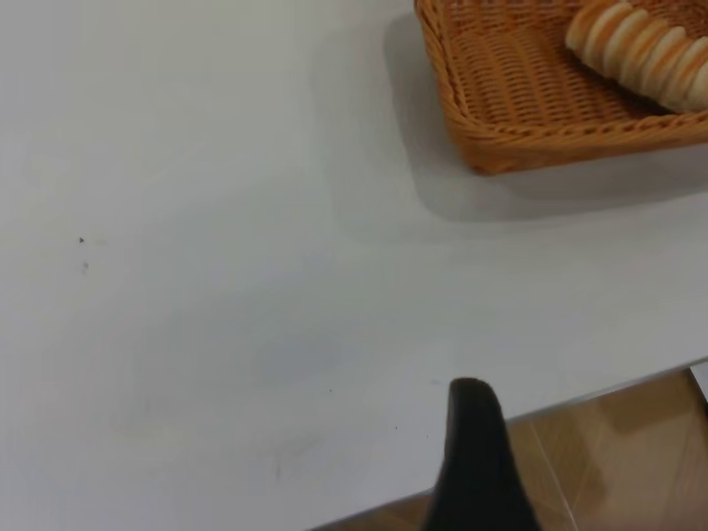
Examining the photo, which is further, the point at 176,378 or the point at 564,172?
the point at 564,172

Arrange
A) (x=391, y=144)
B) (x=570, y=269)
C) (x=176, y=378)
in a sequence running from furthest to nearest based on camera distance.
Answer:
(x=391, y=144), (x=570, y=269), (x=176, y=378)

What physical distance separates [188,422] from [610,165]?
1.150 feet

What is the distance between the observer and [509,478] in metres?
0.09

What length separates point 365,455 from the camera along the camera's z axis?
0.41 m

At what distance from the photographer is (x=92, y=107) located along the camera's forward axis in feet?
1.71

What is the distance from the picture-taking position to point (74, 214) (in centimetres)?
48.2

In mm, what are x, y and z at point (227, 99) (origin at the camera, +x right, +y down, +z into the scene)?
(-104, -136, 529)

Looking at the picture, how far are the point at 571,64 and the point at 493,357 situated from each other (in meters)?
0.24

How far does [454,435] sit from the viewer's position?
106 millimetres

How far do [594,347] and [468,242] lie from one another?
0.11 metres

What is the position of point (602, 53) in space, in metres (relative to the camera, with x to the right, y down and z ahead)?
(0.173, -0.158, 0.492)

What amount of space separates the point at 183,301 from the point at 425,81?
10.12 inches

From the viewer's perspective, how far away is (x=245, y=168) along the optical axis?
50.2 cm

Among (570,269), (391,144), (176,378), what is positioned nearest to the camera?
(176,378)

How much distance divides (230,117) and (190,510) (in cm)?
28.6

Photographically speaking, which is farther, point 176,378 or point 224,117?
point 224,117

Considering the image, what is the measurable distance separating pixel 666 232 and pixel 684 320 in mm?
67

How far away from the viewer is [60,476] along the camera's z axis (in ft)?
1.33

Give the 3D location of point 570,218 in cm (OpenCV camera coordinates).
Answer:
(15.0, -4.0, 48.8)

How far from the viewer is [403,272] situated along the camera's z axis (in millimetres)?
467

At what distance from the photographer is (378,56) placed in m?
0.55

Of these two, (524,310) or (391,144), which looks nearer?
(524,310)
